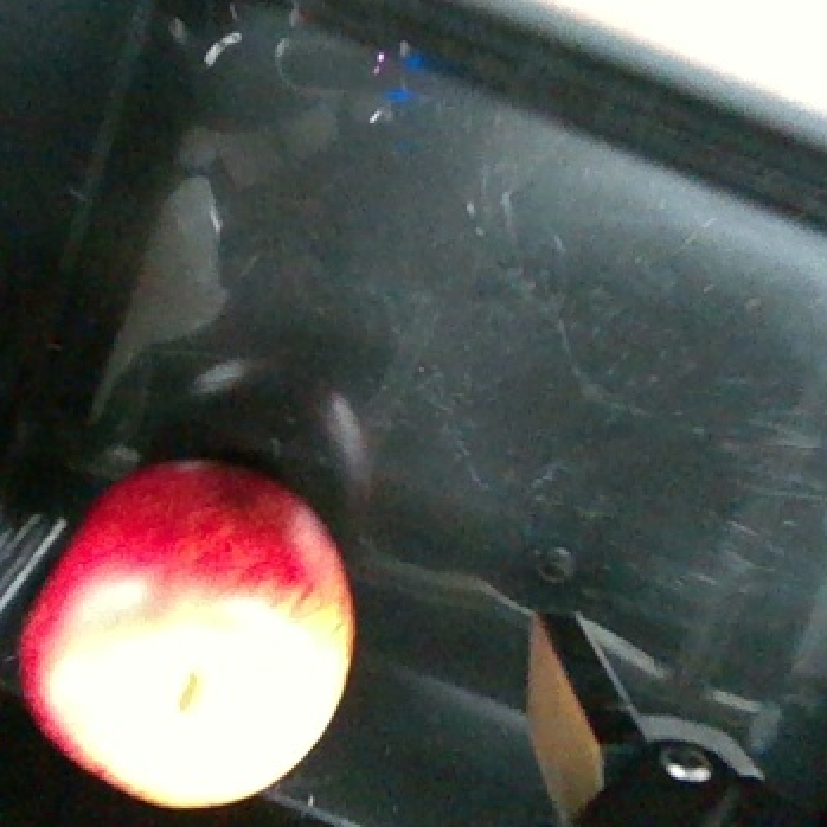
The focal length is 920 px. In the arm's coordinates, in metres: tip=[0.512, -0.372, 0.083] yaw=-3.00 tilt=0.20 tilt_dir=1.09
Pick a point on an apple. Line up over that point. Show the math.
Apple: at (186, 638)
Going straight down, the gripper lands at: (291, 556)
Gap right in the image ≈ -0.020 m
Gap up in the image ≈ -0.009 m
Image right, in the arm's axes = (cos(yaw), sin(yaw)) = (cos(-3.00), sin(-3.00)) = (-0.990, -0.141)
Image up, in the arm's axes = (-sin(yaw), cos(yaw)) = (0.141, -0.990)
Move = gap right × image right + gap up × image up = -0.020 × (-0.990, -0.141) + (-0.009) × (0.141, -0.990) = (0.019, 0.012) m
Goal = tip + move = (0.512, -0.372) + (0.019, 0.012) = (0.531, -0.360) m
Distance to move = √(0.019² + 0.012²) = 0.022 m
Lined up already (within 0.02 m)? 0.022 ≥ 0.02, so no
